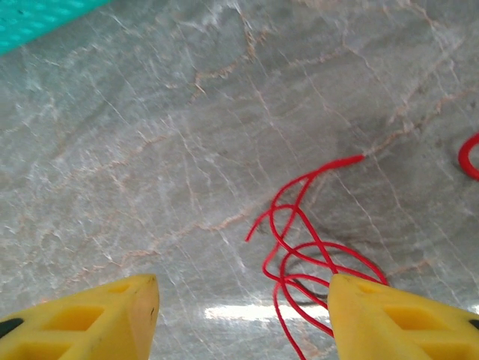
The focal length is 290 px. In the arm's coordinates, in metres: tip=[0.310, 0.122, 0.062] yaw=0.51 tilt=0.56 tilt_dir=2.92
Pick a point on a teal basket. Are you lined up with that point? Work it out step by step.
Teal basket: pixel (25, 19)
Where the gripper would land: (284, 246)
Offset right in the image ≈ -0.126 m
Offset up in the image ≈ 0.111 m
Image right, in the arm's axes = (cos(yaw), sin(yaw)) = (cos(0.51), sin(0.51)) = (0.873, 0.488)
Image up, in the arm's axes = (-sin(yaw), cos(yaw)) = (-0.488, 0.873)
Move = offset right × image right + offset up × image up = -0.126 × (0.873, 0.488) + 0.111 × (-0.488, 0.873) = (-0.164, 0.035) m
Goal = tip + move = (0.310, 0.122) + (-0.164, 0.035) = (0.146, 0.157) m
Distance to move = √((-0.164)² + 0.035²) = 0.168 m
Lined up (within 0.02 m)? 0.168 ≥ 0.02, so no
